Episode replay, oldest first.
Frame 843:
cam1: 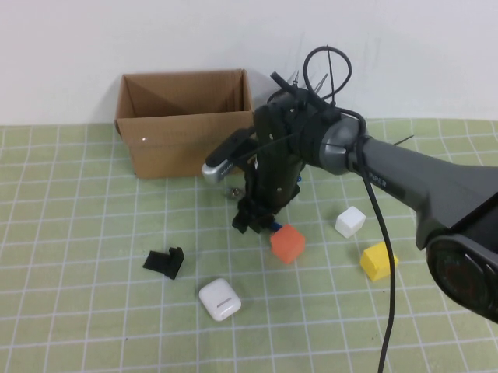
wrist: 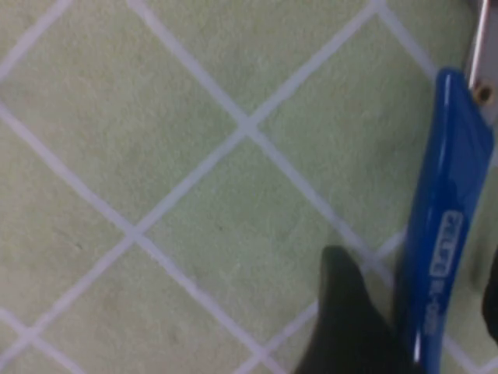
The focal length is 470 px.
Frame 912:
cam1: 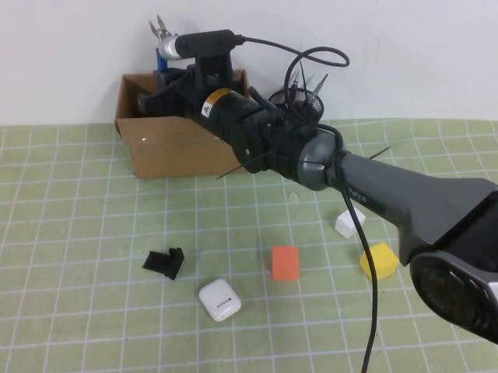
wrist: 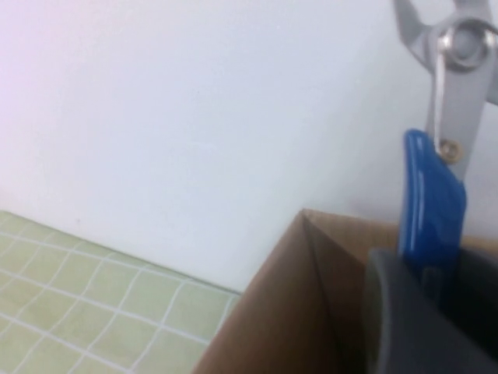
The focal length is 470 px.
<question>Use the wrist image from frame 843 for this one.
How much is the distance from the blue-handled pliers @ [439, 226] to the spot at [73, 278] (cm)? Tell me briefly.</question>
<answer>9.2 centimeters or so.</answer>
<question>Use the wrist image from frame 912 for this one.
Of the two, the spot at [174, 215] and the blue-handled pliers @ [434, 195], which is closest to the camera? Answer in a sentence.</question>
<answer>That would be the blue-handled pliers @ [434, 195].</answer>
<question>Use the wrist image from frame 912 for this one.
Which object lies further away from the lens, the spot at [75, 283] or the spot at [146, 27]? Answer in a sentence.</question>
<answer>The spot at [75, 283] is further.</answer>
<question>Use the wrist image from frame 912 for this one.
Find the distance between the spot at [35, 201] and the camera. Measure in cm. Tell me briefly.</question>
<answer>Approximately 49.9 centimeters.</answer>
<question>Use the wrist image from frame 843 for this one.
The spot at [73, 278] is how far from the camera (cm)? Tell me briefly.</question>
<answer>Looks like 12.3 centimeters.</answer>
